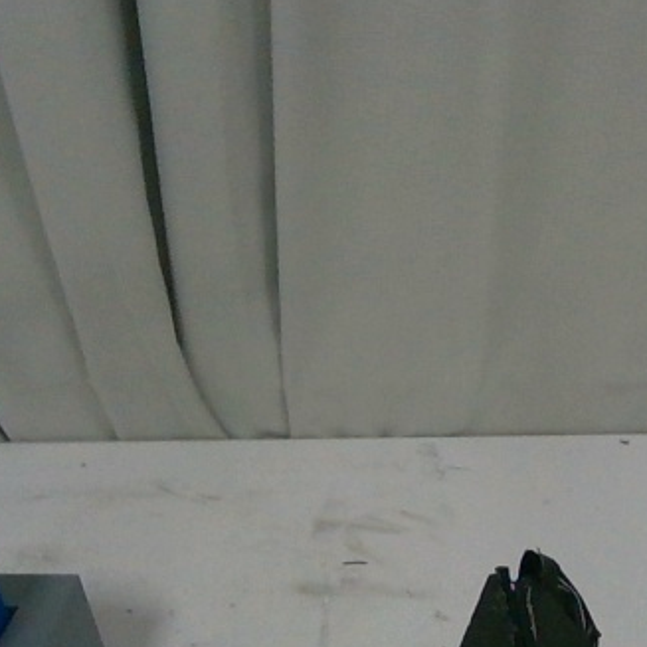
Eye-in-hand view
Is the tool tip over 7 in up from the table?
Yes
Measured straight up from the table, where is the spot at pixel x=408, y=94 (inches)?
10.1 in
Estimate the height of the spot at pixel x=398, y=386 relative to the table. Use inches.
2.1 in
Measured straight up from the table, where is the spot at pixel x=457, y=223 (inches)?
7.1 in
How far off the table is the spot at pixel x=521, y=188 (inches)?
8.0 in
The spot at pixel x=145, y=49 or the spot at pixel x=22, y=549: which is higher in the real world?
The spot at pixel x=145, y=49
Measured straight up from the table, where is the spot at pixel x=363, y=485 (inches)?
0.0 in
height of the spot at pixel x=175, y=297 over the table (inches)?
5.2 in
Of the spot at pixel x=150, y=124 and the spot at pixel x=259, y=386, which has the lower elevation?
The spot at pixel x=259, y=386
